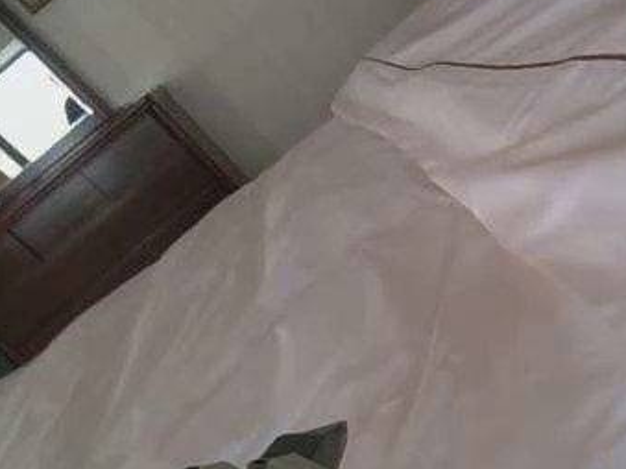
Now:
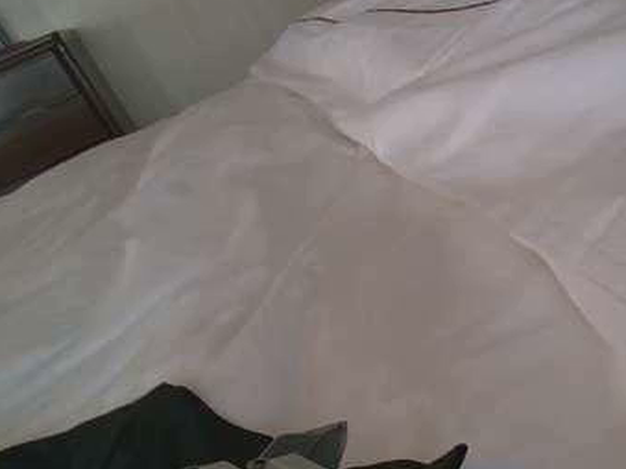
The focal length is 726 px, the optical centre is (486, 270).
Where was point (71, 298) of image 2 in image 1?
[247, 390]
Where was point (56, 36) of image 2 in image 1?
[149, 97]
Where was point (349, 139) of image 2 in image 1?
[446, 192]
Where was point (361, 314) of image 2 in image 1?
[503, 408]
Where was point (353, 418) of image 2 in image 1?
out of view
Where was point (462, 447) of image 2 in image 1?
out of view
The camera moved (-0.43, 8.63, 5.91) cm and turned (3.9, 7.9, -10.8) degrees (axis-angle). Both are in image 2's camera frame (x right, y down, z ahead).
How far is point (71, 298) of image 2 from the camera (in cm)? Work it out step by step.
In image 1: (247, 390)
Lens distortion: small
With the camera's turn undone = (247, 390) rotated by (-3.9, -7.9, 10.8) degrees = (102, 390)
Disparity in y = 390 - 298 = 92 px
Pixels from centre = 390 - 270 = 120 px
Depth = (focal length * move down - pixels from centre * move ahead) / disparity = (726 * 8.63 - 120 * 5.91) / 92 = (6265.38 - 709.2) / 92 = 5556.18 / 92 = 60.4 cm
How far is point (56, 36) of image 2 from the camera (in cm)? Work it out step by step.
In image 1: (149, 97)
Lens distortion: small
With the camera's turn undone = (149, 97) rotated by (-3.9, -7.9, 10.8) degrees = (63, 65)
Disparity in y = 65 - 36 = 29 px
Pixels from centre = 65 - 270 = -205 px
Depth = (focal length * move down - pixels from centre * move ahead) / disparity = (726 * 8.63 - (-205) * 5.91) / 29 = (6265.38 - (-1211.55)) / 29 = 7476.93 / 29 = 257.8 cm
